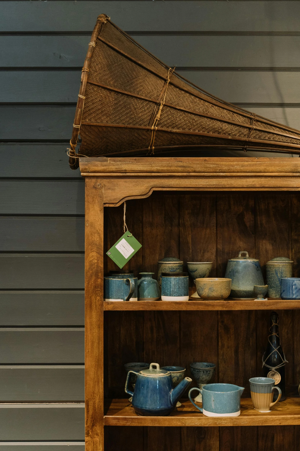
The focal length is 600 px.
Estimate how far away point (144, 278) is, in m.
1.95
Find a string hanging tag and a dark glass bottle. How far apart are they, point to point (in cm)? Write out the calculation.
String hanging tag: pixel (124, 246), depth ≈ 187.8 cm
Dark glass bottle: pixel (275, 358), depth ≈ 200.3 cm
Difference across the image ≈ 62.9 cm
Depth difference = 200.3 - 187.8 = 12.5 cm
Straight-line distance = sqrt(difference across the image^2 + depth difference^2) = sqrt(62.9^2 + 12.5^2) = 64.1 cm
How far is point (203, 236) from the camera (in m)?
2.14
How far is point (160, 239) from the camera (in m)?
2.14
